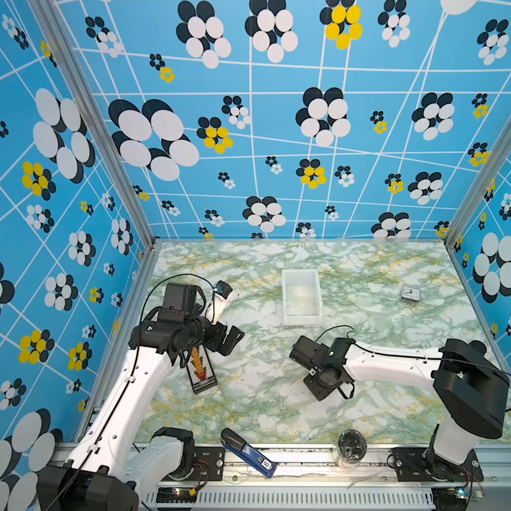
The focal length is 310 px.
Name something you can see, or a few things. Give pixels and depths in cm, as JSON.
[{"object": "small silver square object", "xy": [410, 292], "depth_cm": 104.2}]
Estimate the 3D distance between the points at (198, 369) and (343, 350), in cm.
45.9
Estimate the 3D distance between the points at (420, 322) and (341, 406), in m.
0.38
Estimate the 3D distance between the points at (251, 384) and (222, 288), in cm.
34.2
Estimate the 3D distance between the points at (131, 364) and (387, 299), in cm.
81.9
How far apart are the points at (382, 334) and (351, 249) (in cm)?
36.3
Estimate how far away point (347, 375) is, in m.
0.61
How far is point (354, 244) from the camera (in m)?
1.22
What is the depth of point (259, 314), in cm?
102.2
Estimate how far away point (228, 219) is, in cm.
120.6
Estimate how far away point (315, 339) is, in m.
0.96
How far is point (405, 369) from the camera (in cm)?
51.2
